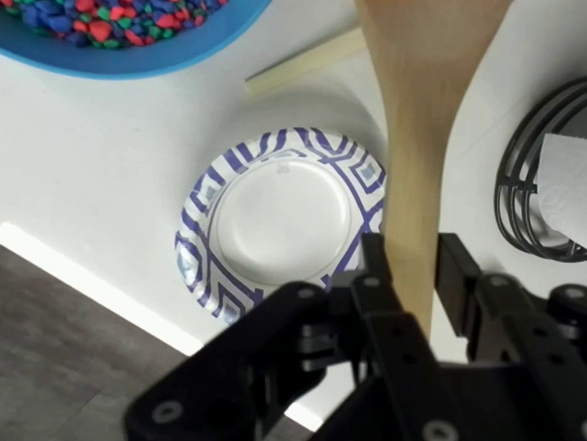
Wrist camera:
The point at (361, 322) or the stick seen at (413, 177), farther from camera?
The stick seen at (413, 177) is the farther one.
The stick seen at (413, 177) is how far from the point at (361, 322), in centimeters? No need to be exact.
About 7 centimeters apart.
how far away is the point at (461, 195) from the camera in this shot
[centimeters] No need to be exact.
The depth is 36 centimeters.
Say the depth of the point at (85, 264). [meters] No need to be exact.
The point at (85, 264) sits about 0.30 meters away.
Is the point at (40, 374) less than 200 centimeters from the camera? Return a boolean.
true
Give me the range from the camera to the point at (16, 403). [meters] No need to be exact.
1.33 meters from the camera.
